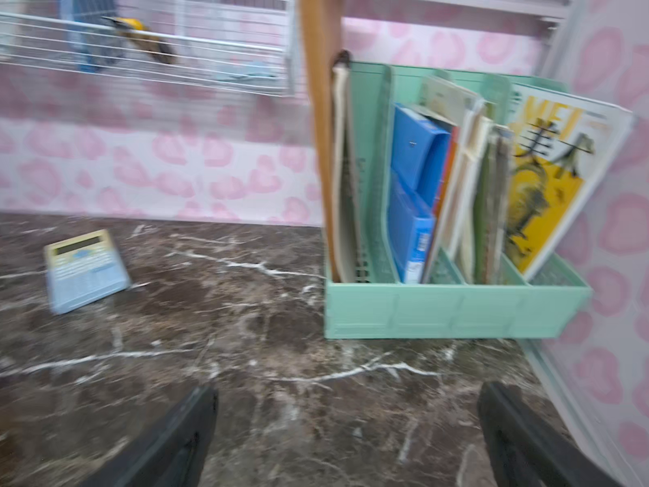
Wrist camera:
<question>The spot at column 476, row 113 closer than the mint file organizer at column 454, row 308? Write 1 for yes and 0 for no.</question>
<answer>1</answer>
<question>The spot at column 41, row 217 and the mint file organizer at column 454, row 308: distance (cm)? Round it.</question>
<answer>75 cm</answer>
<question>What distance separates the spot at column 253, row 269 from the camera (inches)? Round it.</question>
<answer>18 in</answer>
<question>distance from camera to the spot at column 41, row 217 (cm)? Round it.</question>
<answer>57 cm</answer>
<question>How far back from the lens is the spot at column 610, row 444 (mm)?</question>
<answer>309 mm</answer>
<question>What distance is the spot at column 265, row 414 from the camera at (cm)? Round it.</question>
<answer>29 cm</answer>
